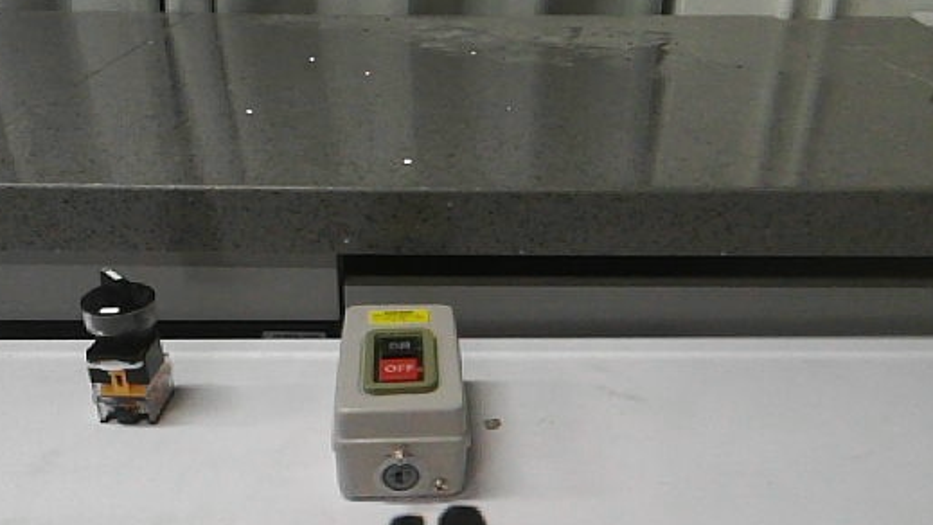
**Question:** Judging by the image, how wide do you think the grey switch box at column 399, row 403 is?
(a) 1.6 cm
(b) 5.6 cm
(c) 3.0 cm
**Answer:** b

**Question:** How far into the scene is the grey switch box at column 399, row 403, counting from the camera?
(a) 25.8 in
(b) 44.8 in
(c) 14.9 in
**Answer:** c

